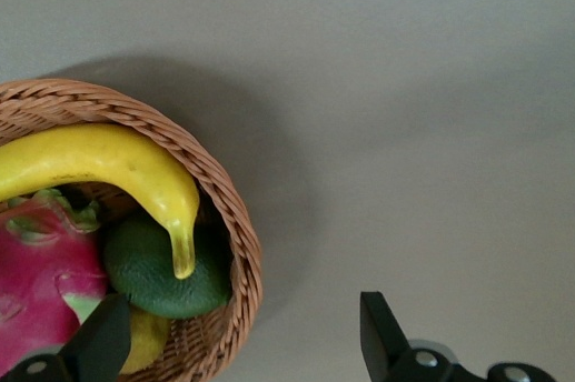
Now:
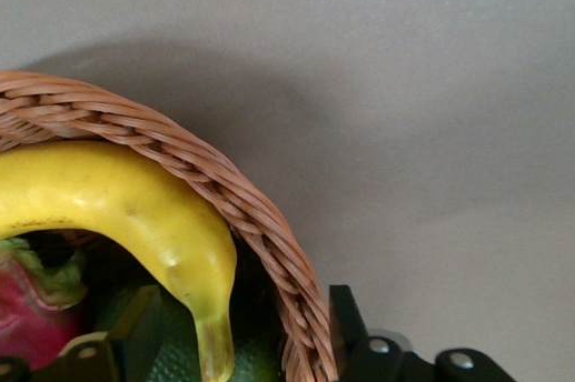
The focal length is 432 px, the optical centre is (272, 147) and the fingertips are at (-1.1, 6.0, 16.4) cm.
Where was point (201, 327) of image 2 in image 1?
[174, 240]
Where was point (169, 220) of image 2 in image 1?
[156, 174]
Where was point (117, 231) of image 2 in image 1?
[122, 181]
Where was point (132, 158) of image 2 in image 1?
[133, 134]
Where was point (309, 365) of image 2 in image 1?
[243, 270]
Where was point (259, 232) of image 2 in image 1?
[211, 182]
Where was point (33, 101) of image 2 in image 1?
[73, 98]
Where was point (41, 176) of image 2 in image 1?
[74, 145]
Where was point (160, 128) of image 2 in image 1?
[152, 116]
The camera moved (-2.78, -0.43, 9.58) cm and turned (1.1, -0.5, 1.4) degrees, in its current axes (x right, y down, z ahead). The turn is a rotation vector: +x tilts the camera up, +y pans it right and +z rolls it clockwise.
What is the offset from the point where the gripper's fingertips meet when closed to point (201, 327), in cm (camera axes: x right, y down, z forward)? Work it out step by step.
Match in image 1: (174, 240)
Lens distortion: small
Corrected for the turn = (174, 240) rotated by (-1.1, 0.5, -1.4) degrees = (180, 251)
Shift in y = 251 - 327 = -76 px
Pixels from centre = 251 - 147 = 104 px
Depth = (focal length * move down - pixels from centre * move ahead) / shift = (432 * (-0.43) - 104 * 9.58) / (-76) = (-185.76 - 996.32) / (-76) = -1182.08 / (-76) = 15.6 cm
Right of the camera = (x - centre x) * depth / focal length = (201 - 272) * 15.6 / 432 = -2.6 cm
Down from the camera = (y - centre y) * depth / focal length = (327 - 147) * 15.6 / 432 = 6.5 cm
From the fingertips = (right, down, depth) - fingertips = (-2.6, 6.5, 15.6) - (-1.1, 6.0, 16.4) = (-1.5, 0.5, -0.8) cm
Between the fingers? yes
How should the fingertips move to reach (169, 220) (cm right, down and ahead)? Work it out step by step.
Match in image 1: (156, 174)
Lens distortion: small
Corrected for the turn = (156, 174) rotated by (-1.1, 0.5, -1.4) degrees = (161, 185)
Shift in y = 185 - 220 = -35 px
Pixels from centre = 185 - 147 = 38 px
Depth = (focal length * move down - pixels from centre * move ahead) / shift = (432 * (-0.43) - 38 * 9.58) / (-35) = (-185.76 - 364.04) / (-35) = -549.8 / (-35) = 15.7 cm
Right of the camera = (x - centre x) * depth / focal length = (169 - 272) * 15.7 / 432 = -3.7 cm
Down from the camera = (y - centre y) * depth / focal length = (220 - 147) * 15.7 / 432 = 2.7 cm
From the fingertips = (right, down, depth) - fingertips = (-3.7, 2.7, 15.7) - (-1.1, 6.0, 16.4) = (-2.6, -3.3, -0.7) cm
Between the fingers? no
